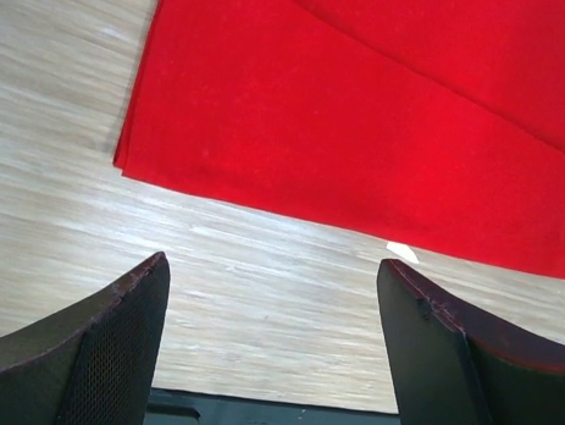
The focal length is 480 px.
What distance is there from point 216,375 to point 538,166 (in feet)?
1.009

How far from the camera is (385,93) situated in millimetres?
329

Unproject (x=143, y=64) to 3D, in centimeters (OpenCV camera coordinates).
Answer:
(-8.0, -8.5, 27.4)

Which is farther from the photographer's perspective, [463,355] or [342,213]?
[342,213]

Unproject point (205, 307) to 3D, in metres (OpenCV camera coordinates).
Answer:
(-0.053, 0.065, 0.333)

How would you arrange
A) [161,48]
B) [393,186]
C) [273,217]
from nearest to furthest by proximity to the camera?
[161,48]
[273,217]
[393,186]

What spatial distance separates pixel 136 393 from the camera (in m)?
0.113

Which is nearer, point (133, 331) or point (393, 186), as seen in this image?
point (133, 331)

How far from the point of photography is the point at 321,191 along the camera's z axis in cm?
33.5

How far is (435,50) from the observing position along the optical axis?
0.333 m

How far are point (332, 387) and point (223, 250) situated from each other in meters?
0.156

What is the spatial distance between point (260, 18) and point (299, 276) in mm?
178

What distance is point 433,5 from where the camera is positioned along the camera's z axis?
0.323 m

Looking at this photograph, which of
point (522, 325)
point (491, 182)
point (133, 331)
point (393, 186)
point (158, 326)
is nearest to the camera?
point (133, 331)

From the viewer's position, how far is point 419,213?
36.8cm

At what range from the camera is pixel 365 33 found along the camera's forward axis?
313mm

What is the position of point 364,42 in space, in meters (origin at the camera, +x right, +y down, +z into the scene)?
(0.054, -0.113, 0.315)

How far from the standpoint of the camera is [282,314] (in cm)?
35.6

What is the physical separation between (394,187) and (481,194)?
3.24 inches

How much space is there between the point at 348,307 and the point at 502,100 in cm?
19.9

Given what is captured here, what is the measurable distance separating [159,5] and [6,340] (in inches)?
9.17

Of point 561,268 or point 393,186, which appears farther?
point 561,268

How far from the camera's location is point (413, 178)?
1.171 feet
